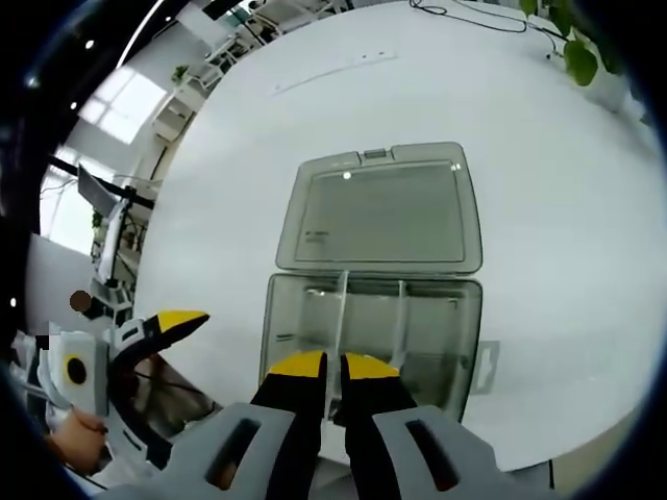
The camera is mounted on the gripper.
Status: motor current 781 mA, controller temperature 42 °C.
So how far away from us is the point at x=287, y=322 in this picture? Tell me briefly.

The depth of the point at x=287, y=322 is 7.4 inches.

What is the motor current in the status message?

The motor current is 781 mA.

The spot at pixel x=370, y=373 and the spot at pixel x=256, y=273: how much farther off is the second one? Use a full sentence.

How much farther the spot at pixel x=256, y=273 is than the spot at pixel x=370, y=373 from the camera: 6.3 inches.

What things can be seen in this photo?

There is an open clear plastic case on a white table, gripper fingers with yellow tips, a second gripper at the left, green leaves, a black cable, and windows in the background.

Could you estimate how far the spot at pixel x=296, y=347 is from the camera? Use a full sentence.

By my estimate, the spot at pixel x=296, y=347 is 7.8 inches from the camera.

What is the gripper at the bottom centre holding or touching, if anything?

It doesn't appear to be holding anything.

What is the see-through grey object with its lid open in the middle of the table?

It is a plastic storage case with compartments inside.

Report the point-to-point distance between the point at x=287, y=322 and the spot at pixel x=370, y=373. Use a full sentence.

The point at x=287, y=322 and the spot at pixel x=370, y=373 are 4.7 inches apart.

